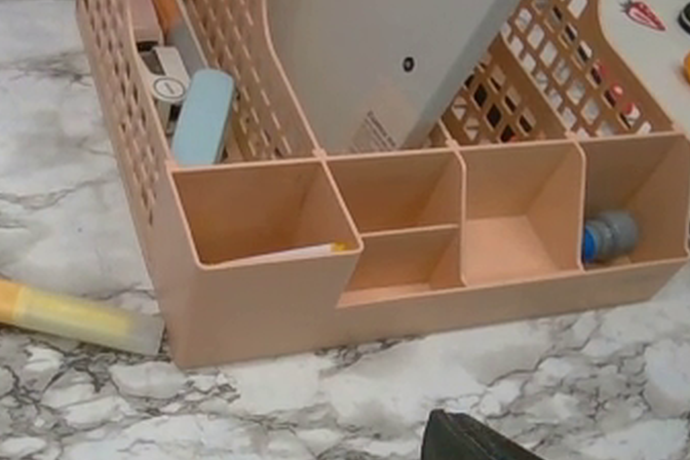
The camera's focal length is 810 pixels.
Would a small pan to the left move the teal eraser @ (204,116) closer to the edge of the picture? no
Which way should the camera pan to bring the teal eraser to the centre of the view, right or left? left
